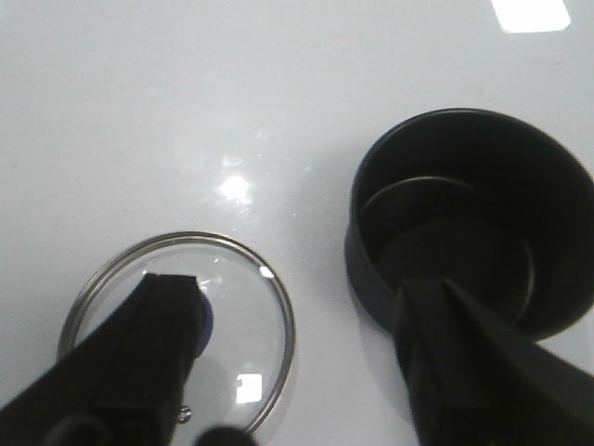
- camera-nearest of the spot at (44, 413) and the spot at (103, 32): The spot at (44, 413)
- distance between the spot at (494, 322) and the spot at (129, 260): 33.5 cm
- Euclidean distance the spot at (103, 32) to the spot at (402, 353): 49.2 cm
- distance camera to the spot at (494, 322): 8.9 cm
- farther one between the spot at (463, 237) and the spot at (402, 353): The spot at (463, 237)
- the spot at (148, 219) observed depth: 39.0 cm
